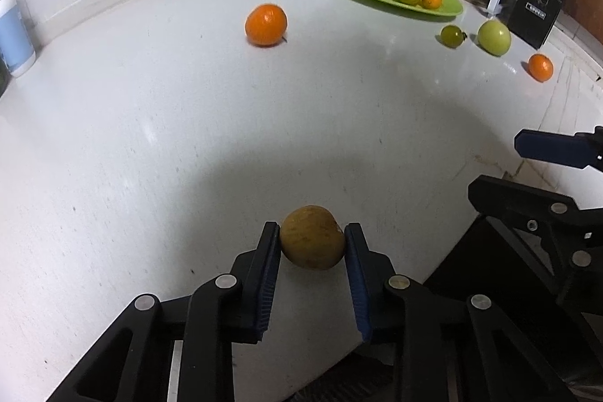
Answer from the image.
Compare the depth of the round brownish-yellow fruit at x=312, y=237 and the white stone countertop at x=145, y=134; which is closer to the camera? The round brownish-yellow fruit.
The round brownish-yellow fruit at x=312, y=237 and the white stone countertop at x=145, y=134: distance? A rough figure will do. 15 cm.
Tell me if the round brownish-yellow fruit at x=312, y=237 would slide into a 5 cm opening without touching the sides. Yep.
